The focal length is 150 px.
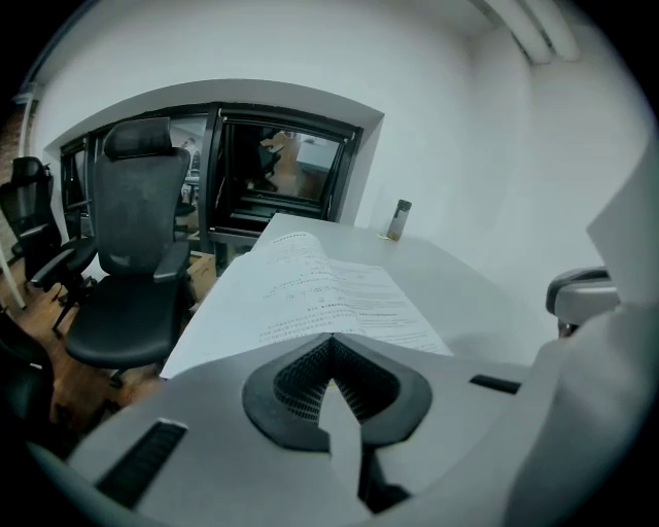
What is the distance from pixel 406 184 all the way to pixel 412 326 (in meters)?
0.827

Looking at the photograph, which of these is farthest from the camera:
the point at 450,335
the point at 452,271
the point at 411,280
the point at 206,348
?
the point at 452,271

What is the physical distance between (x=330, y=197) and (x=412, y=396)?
1.176 metres

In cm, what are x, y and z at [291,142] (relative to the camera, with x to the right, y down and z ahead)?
(-36.8, -114.4, 127.5)

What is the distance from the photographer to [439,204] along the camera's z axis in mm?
858

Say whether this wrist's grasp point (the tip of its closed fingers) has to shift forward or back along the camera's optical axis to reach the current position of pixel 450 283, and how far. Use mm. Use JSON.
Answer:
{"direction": "forward", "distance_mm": 284}

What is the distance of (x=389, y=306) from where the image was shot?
9.28 inches

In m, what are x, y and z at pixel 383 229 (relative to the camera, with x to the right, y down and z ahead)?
(0.310, -0.183, 0.866)

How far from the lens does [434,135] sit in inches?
25.57

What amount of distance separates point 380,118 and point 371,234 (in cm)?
61.4

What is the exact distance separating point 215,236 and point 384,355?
124.5cm

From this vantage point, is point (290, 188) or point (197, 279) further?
point (290, 188)

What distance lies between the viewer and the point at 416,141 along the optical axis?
0.660 metres

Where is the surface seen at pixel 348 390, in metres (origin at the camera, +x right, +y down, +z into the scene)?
(0.012, 0.085, 0.084)

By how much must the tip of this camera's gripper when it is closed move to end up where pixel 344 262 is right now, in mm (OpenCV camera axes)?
(25, -48, 246)

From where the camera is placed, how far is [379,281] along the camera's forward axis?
30.9 cm

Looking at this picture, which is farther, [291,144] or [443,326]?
[291,144]

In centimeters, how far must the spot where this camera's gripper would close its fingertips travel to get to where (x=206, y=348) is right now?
14.4

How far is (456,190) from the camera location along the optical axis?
78.2 cm

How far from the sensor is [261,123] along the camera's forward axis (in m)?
0.708

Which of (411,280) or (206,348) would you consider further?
(411,280)

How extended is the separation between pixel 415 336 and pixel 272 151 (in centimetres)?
173.9

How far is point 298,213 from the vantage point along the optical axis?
4.994ft

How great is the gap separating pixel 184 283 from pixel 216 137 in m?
0.887

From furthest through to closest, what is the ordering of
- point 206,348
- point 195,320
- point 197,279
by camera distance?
point 197,279 > point 195,320 > point 206,348

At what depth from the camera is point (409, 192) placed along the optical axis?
0.792 metres

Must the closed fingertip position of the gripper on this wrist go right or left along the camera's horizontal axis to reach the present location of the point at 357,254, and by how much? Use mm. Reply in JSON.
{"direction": "right", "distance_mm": 69}
